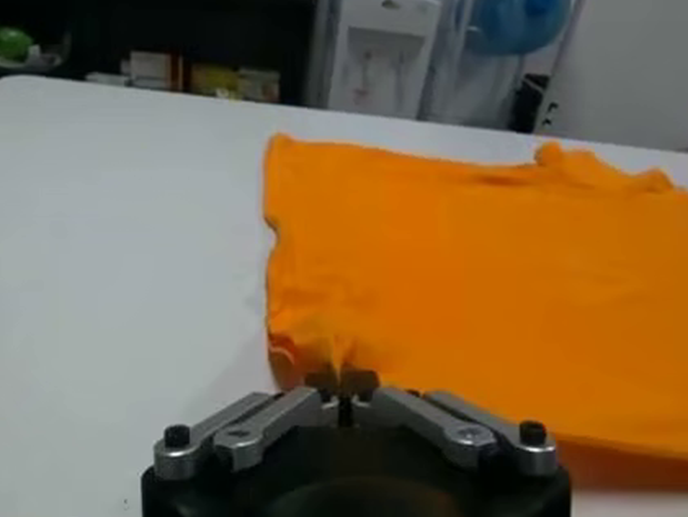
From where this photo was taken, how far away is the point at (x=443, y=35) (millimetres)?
The camera is 1936 millimetres from the point at (x=443, y=35).
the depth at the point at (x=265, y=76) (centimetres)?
It's 188.0 centimetres away.
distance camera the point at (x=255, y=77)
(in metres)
That's 1.874 metres.
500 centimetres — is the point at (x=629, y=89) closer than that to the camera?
Yep
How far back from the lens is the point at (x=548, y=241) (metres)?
Roughly 0.491 metres from the viewpoint.
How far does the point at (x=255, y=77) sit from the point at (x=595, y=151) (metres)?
Around 1.377 metres.
